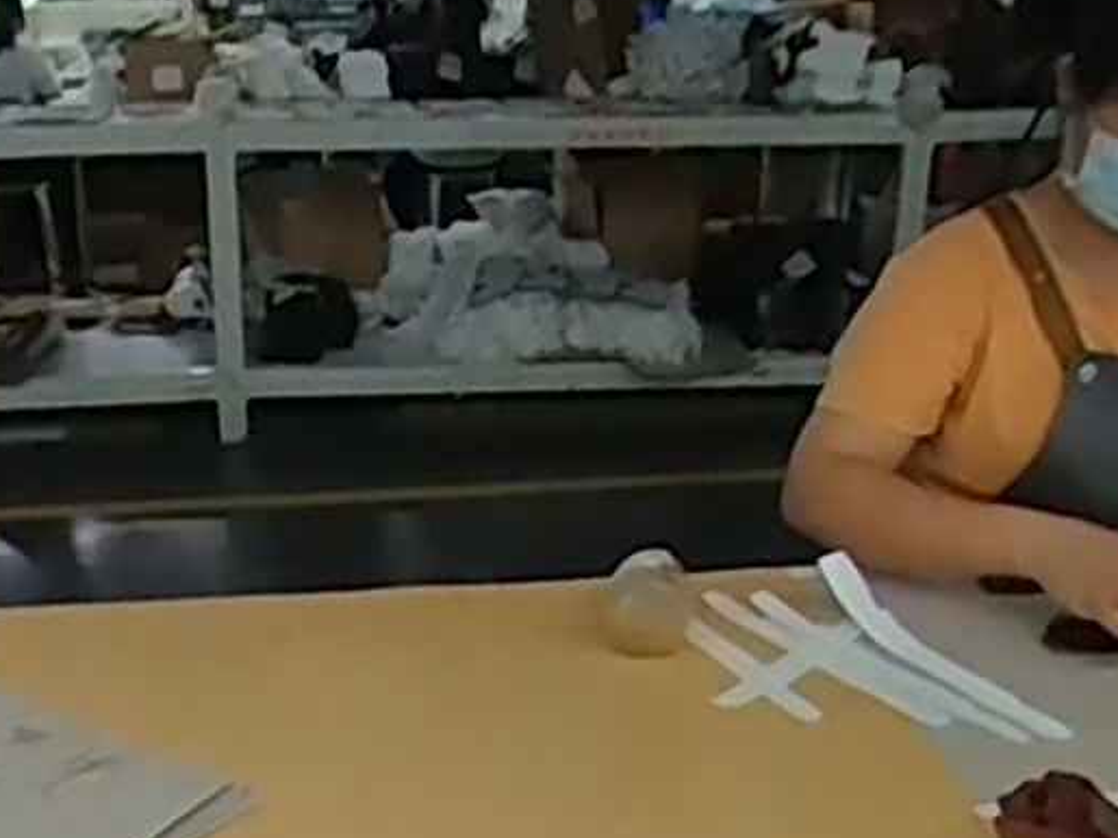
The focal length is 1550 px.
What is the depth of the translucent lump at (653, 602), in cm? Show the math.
Edges: (648, 547), (648, 657)
Physical size: about 8.7 cm
Size in the image = 657 - 547 = 110 px
Depth = focal length * physical size / size in the image = 1550 * 8.7 / 110 = 122.6 cm
